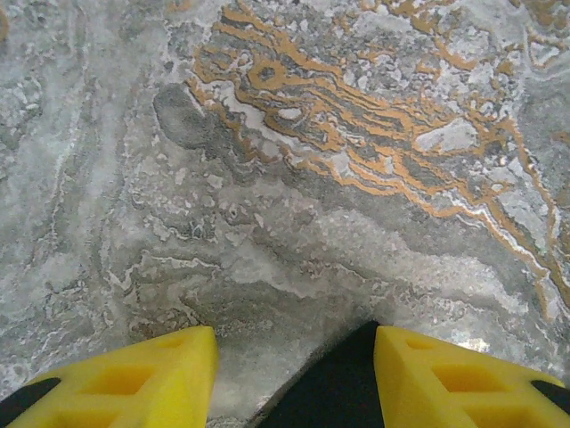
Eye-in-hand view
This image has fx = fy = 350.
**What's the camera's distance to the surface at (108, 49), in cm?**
~7.6 cm

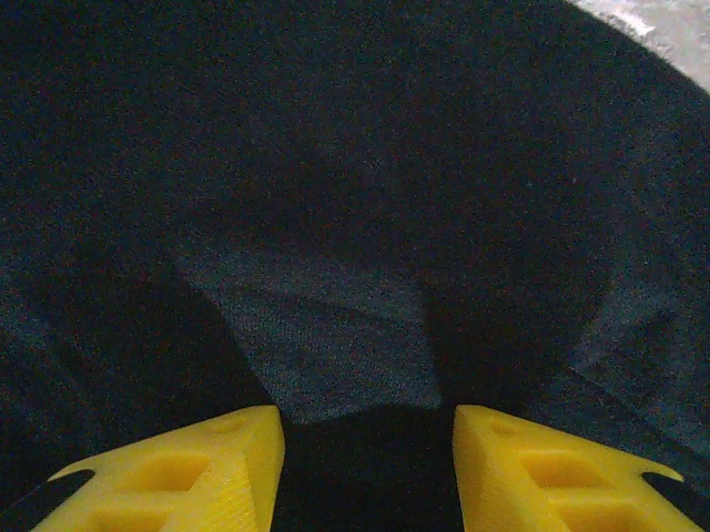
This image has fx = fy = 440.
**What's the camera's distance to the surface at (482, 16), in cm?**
~8.1 cm

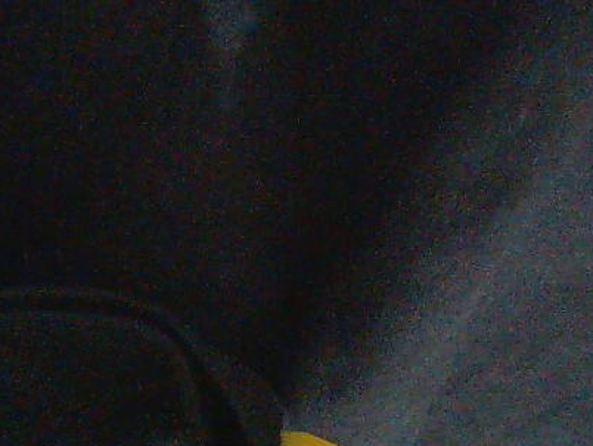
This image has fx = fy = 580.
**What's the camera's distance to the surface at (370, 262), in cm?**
~12.0 cm

